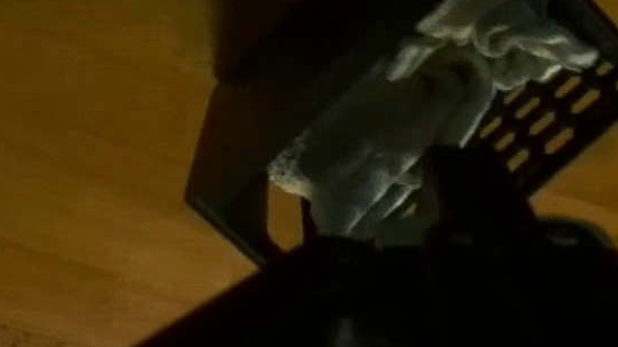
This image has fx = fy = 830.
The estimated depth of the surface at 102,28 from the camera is 37.8 centimetres.
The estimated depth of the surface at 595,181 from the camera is 41.4 centimetres.
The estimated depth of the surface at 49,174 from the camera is 40.5 centimetres.
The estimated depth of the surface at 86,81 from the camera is 38.8 centimetres.
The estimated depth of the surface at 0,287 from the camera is 42.8 centimetres.
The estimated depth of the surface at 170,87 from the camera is 39.0 centimetres.
